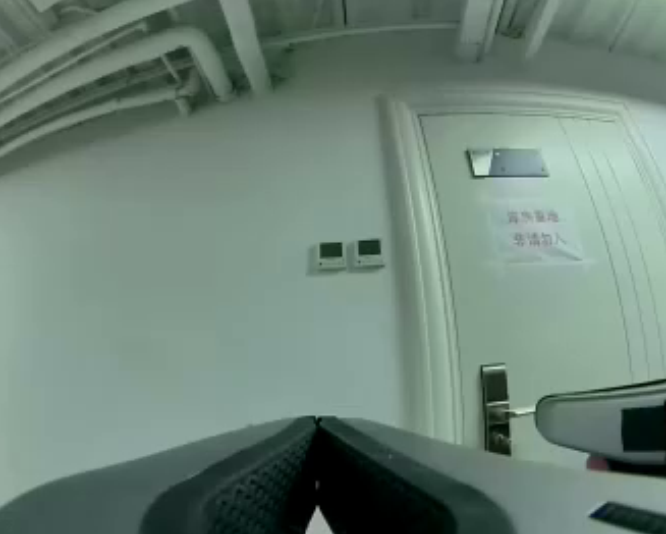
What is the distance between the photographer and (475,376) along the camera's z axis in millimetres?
827

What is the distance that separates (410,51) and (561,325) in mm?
1325

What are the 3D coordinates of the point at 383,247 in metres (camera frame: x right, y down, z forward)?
(0.161, -0.061, 0.963)

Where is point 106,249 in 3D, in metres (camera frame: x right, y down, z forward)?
(-0.889, -0.071, 1.039)

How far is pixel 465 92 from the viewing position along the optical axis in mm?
1161

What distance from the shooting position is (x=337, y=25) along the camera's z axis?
1.309m

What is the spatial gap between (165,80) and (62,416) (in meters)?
1.482

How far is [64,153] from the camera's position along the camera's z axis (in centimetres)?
126.7

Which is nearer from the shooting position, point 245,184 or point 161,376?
point 161,376

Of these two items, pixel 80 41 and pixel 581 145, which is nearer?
pixel 80 41

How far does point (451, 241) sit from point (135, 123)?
4.978 feet

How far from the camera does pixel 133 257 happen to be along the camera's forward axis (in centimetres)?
101.7

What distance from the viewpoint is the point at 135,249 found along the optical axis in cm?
102.6

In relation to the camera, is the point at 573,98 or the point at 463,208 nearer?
the point at 463,208

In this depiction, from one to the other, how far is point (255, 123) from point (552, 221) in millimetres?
1197

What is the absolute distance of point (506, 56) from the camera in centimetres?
124.7

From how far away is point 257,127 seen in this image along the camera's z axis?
117.6 cm

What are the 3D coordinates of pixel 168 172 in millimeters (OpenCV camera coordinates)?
(-674, -394, 1137)

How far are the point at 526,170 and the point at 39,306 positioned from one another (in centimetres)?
203.3

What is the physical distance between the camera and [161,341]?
2.975ft

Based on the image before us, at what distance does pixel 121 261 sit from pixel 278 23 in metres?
1.321
